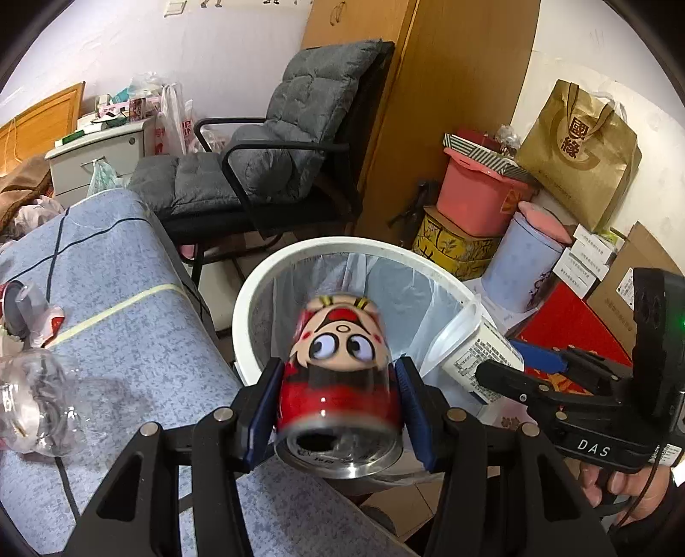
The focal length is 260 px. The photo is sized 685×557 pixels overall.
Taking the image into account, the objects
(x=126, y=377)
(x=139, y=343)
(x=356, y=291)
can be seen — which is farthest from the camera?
(x=356, y=291)

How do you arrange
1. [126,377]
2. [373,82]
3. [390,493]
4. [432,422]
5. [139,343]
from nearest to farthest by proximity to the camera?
1. [432,422]
2. [126,377]
3. [139,343]
4. [373,82]
5. [390,493]

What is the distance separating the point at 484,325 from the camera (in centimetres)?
15.4

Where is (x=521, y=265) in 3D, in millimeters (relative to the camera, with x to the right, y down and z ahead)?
(503, -82, 595)

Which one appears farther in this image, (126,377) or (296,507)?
(126,377)

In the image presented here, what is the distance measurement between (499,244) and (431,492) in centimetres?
74.4

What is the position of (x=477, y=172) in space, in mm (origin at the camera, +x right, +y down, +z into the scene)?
(363, -320, 566)

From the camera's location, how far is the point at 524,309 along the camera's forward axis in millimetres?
646

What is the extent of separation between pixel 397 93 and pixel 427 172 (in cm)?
27.3

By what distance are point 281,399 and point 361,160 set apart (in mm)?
647

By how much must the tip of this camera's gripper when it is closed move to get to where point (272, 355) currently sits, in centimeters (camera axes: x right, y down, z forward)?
(-7.1, 3.0, 14.1)

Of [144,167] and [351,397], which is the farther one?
[144,167]

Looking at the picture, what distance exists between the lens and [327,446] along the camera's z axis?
0.084 m

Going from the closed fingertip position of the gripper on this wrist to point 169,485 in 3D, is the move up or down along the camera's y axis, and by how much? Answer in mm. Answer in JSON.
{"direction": "down", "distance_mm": 23}

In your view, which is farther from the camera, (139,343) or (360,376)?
(139,343)

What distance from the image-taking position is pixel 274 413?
0.300ft

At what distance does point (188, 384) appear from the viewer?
13.6 cm

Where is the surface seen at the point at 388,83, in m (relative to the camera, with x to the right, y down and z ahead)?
(0.119, -0.499, 0.466)

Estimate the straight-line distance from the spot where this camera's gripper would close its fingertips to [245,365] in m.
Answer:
0.065

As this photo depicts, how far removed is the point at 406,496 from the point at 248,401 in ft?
2.190

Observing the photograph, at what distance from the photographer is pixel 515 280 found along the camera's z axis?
0.622 metres

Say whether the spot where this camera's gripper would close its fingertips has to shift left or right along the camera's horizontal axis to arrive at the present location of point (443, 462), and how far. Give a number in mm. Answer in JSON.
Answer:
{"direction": "right", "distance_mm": 30}

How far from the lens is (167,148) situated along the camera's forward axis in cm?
77.9

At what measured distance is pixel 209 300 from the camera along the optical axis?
84.1 centimetres

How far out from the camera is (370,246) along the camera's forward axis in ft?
0.980

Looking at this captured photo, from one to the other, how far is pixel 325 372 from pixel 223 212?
49.9cm

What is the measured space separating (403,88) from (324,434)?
2.285 feet
